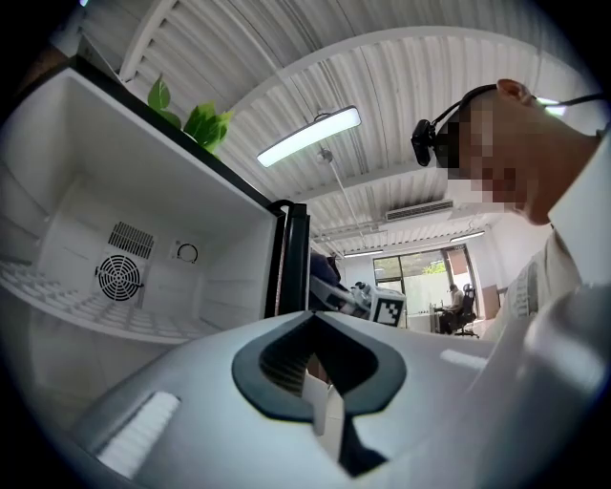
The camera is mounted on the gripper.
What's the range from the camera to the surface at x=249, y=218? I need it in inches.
9.0
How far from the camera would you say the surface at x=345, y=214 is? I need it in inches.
121.3
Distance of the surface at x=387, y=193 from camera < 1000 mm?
No.
